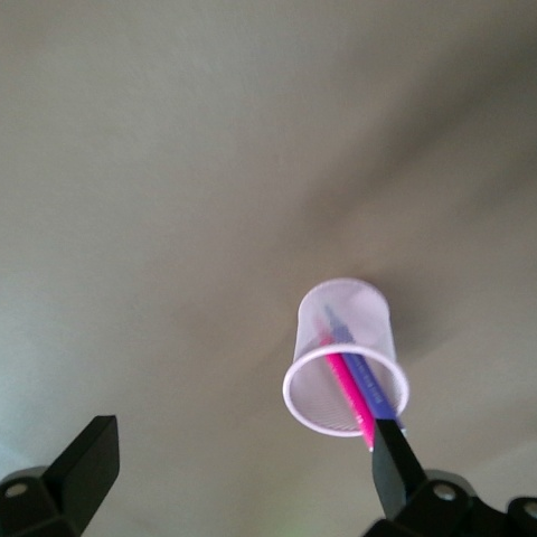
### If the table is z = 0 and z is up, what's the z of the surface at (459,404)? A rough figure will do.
0 mm.

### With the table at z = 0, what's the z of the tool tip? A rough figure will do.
209 mm.

